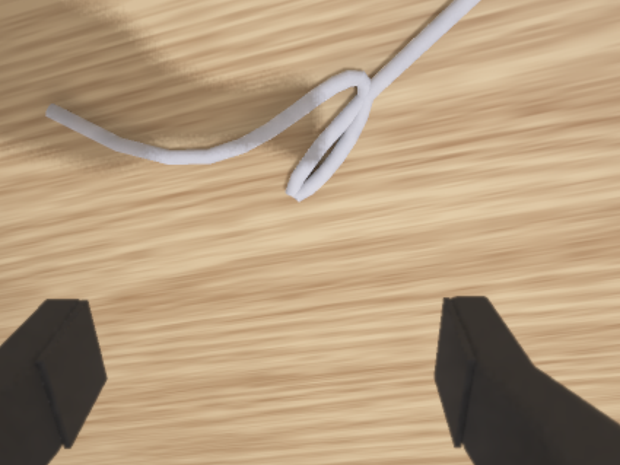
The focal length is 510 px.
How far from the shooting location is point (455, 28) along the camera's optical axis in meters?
0.19

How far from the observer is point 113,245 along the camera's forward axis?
258 millimetres

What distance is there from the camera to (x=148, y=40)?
205 millimetres

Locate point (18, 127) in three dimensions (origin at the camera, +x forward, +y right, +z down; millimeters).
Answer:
(230, -130, -47)

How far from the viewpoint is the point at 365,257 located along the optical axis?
9.75 inches

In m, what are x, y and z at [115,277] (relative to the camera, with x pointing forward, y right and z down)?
(0.269, -0.101, 0.024)

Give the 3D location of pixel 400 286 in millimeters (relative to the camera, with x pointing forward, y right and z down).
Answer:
(255, 45, 27)

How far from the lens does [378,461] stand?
326 mm

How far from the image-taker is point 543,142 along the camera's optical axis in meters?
0.21

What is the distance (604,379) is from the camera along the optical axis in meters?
0.27

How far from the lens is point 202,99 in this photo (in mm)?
215

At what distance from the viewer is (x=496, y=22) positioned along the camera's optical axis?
189mm
